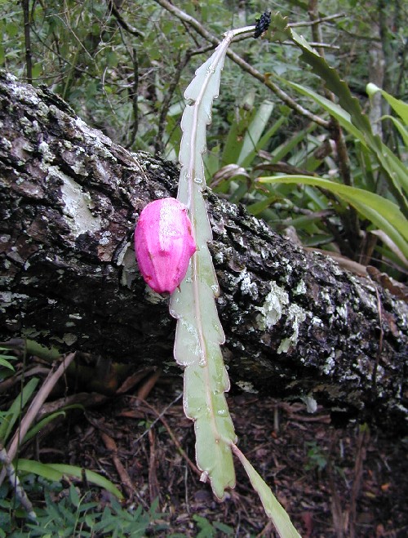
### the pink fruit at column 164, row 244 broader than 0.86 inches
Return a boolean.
True

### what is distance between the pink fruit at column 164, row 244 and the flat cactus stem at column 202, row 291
2 inches

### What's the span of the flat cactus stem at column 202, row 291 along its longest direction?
14 inches

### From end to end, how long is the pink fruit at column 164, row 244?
3 inches

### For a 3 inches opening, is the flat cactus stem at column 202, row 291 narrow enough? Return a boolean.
True

